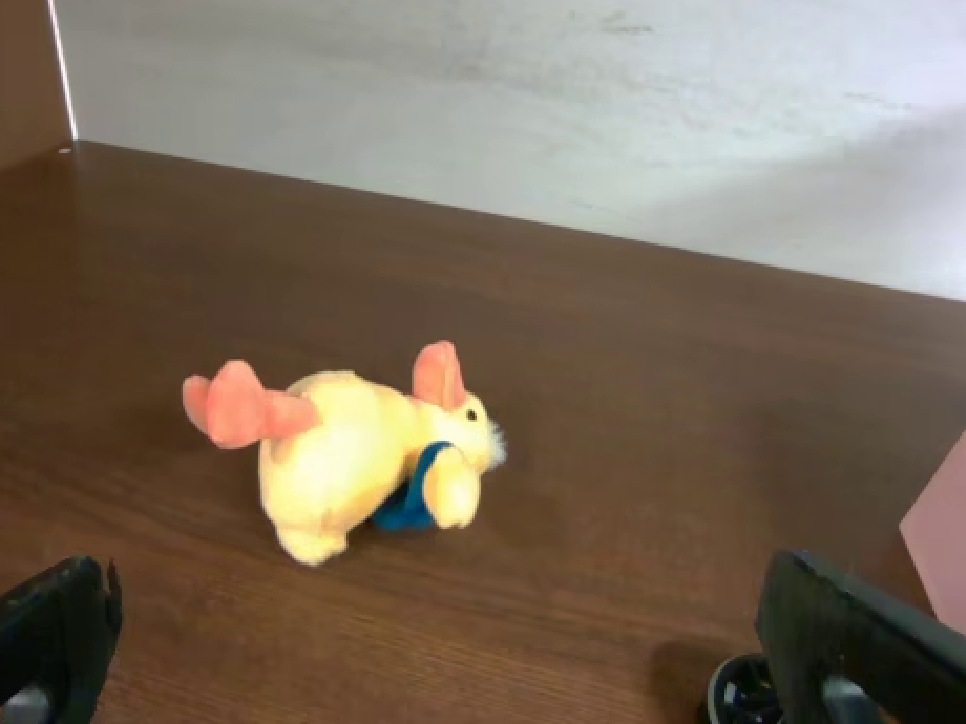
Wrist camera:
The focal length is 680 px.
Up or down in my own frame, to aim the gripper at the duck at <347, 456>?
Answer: Down.
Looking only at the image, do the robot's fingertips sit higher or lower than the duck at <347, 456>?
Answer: Lower.
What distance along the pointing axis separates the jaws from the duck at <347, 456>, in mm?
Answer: ~148 millimeters.
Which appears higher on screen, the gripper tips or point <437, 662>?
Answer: The gripper tips.
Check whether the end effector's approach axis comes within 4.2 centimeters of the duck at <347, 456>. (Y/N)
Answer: N.
